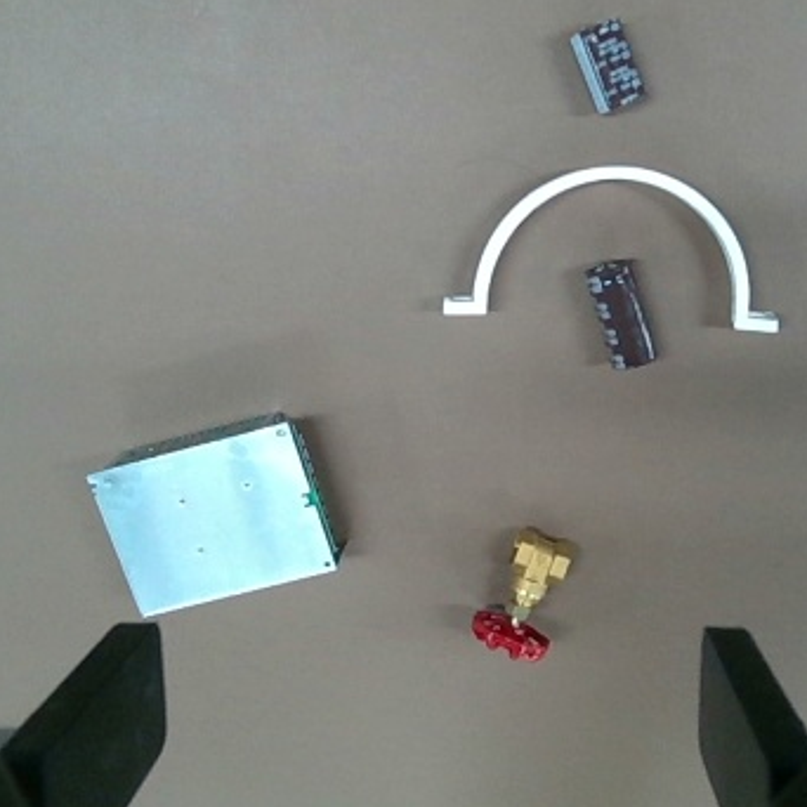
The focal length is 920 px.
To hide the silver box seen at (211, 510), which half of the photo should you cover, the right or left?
Left.
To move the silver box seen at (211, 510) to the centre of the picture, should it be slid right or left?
Right.
